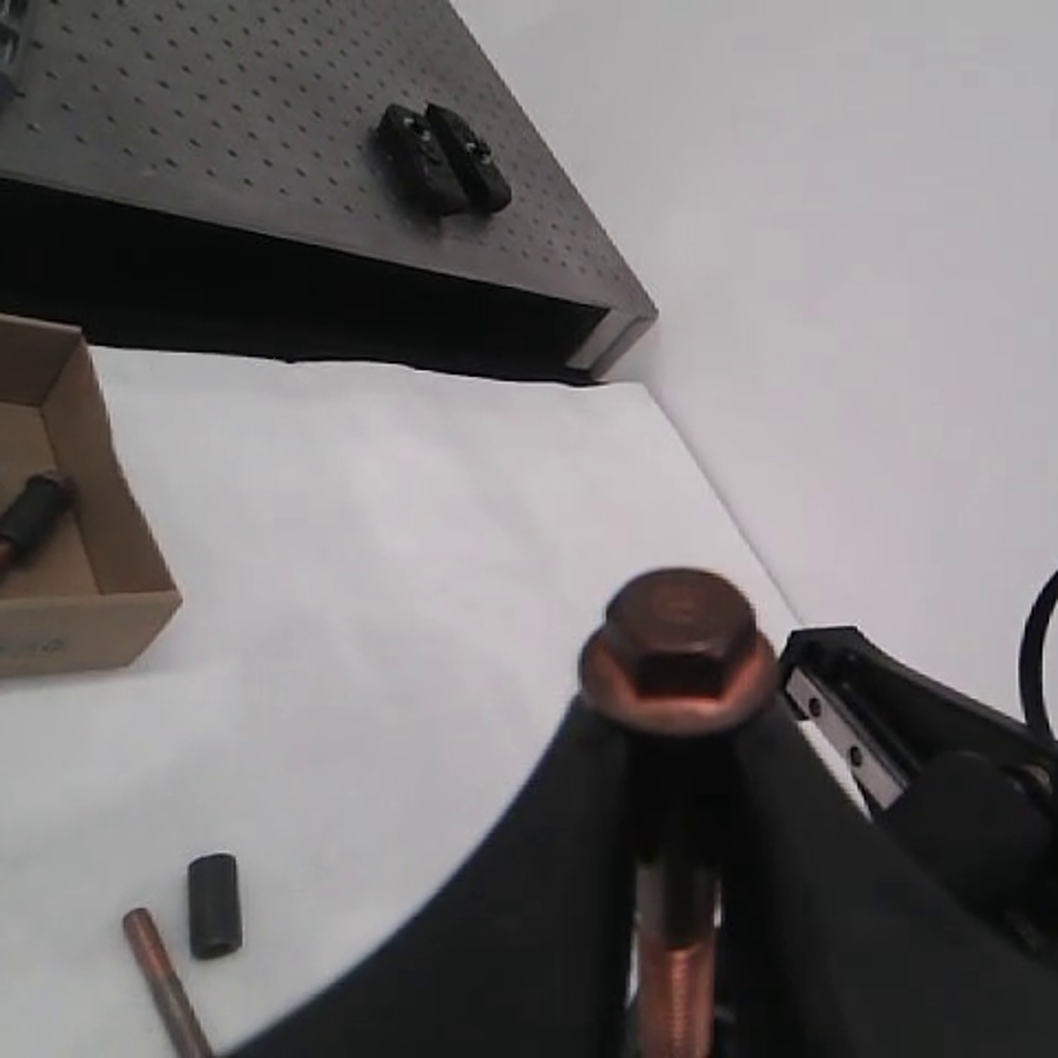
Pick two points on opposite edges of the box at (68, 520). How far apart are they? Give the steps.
True size ≈ 15.6 cm
Opposite edges: (68, 327), (68, 671)
Apparent size = 671 - 327 = 344 px
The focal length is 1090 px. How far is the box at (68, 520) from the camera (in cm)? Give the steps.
Distance = focal length × true size / apparent size = 1090 × 15.6 / 344 = 49.4 cm
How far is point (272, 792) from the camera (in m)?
0.479
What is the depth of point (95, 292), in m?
0.604
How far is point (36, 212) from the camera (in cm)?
54.5
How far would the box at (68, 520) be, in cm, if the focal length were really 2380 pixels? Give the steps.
Distance = focal length × true size / apparent size = 2380 × 15.6 / 344 = 107.9 cm
